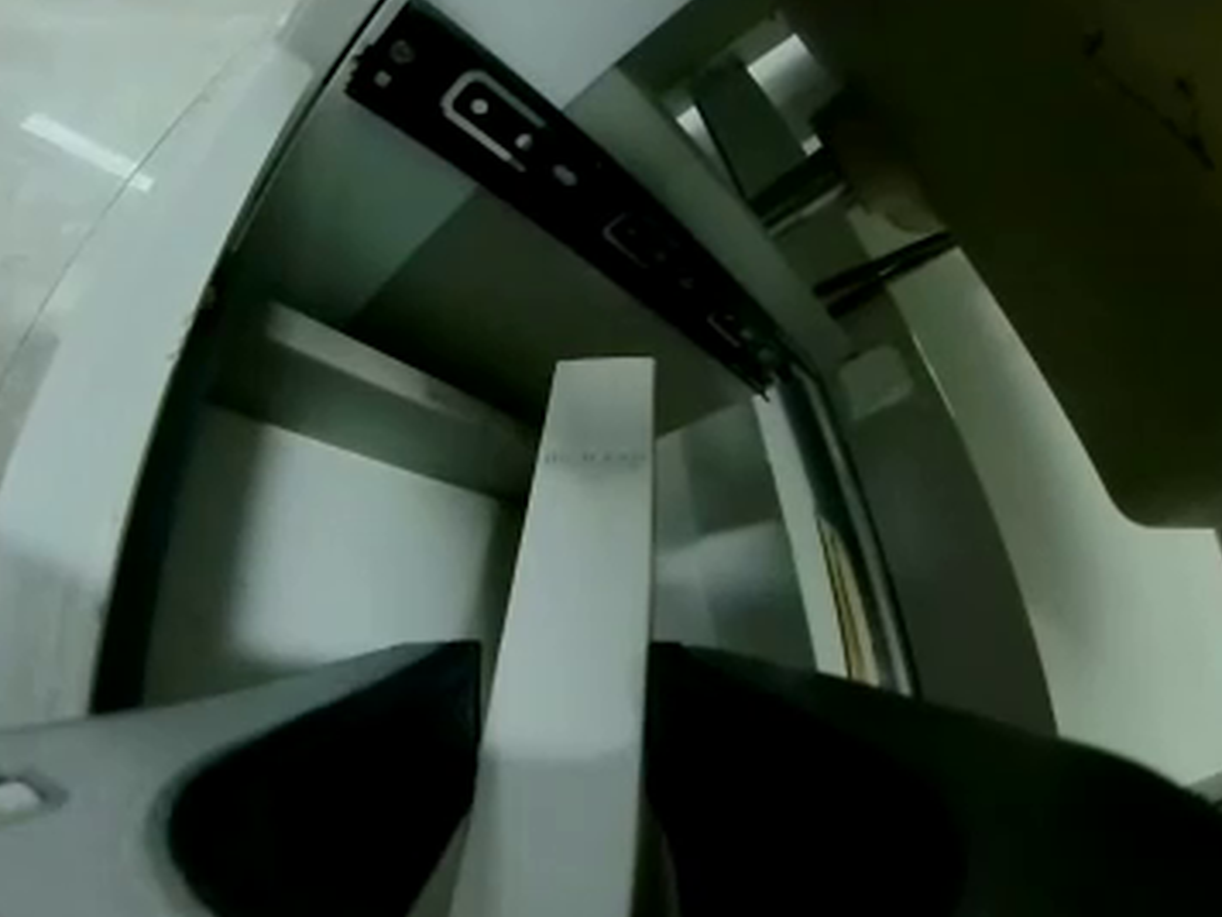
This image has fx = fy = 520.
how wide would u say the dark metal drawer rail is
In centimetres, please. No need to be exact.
3 centimeters.
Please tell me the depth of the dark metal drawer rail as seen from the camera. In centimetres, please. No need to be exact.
14 centimeters.
